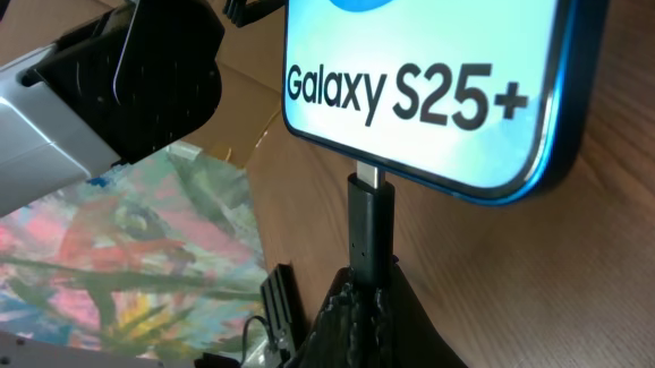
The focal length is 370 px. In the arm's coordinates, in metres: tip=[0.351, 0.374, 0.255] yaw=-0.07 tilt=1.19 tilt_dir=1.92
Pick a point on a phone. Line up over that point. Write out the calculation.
Phone: pixel (442, 49)
Where the gripper would land: (630, 365)
Offset right in the picture ≈ 0.049 m (measured parallel to the ground, though from here the point appears left of the landing spot)
Offset up in the picture ≈ 0.031 m
Picture right, in the arm's axes = (cos(yaw), sin(yaw)) = (cos(-0.07), sin(-0.07)) = (0.998, -0.070)
Picture up, in the arm's axes = (-sin(yaw), cos(yaw)) = (0.070, 0.998)
Move = offset right * picture right + offset up * picture up = 0.049 * (0.998, -0.070) + 0.031 * (0.070, 0.998) = (0.051, 0.028) m
Target = tip + move = (0.351, 0.374) + (0.051, 0.028) = (0.402, 0.402) m
Distance to move = sqrt(0.051^2 + 0.028^2) = 0.058 m
Lined up to begin with (within 0.02 m)? 0.058 >= 0.02, so no
